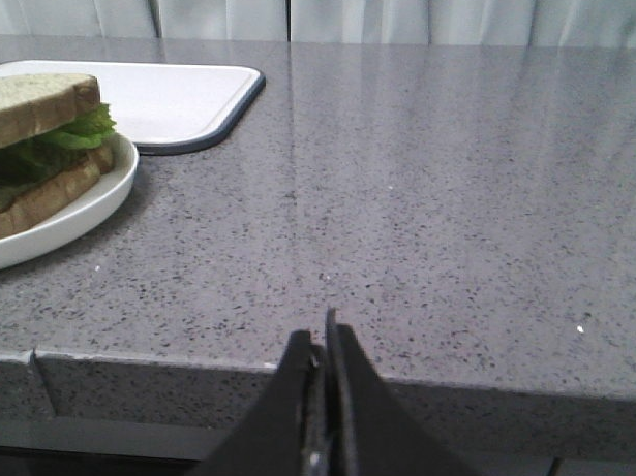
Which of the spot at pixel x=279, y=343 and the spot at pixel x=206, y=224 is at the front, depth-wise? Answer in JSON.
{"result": "spot at pixel x=279, y=343"}
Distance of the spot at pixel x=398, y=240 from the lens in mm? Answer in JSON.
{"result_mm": 281}
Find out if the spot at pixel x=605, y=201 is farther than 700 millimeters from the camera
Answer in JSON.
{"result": false}
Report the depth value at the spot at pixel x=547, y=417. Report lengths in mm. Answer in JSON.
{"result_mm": 198}
